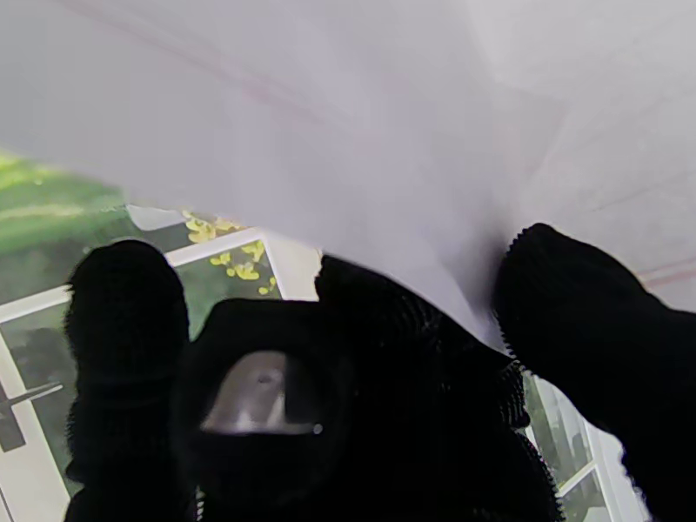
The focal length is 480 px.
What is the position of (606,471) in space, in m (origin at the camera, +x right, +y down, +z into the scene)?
(0.325, 0.266, 0.598)

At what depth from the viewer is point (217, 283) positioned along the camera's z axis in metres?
0.415

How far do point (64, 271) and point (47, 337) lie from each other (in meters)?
0.054

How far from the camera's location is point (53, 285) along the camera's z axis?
36.7 cm

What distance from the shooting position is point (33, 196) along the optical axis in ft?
1.186

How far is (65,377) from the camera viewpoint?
14.66 inches

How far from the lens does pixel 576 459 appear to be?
1.885 feet

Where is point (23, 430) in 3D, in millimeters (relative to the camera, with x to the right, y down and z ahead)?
(-255, 133, 363)

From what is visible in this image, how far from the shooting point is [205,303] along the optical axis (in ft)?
1.352

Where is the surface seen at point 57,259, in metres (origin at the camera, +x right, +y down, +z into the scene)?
(-0.229, -0.001, 0.368)

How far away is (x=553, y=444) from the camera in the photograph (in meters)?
0.559

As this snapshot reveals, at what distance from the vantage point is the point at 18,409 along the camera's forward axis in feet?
1.184

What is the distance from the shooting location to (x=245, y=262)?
424 mm
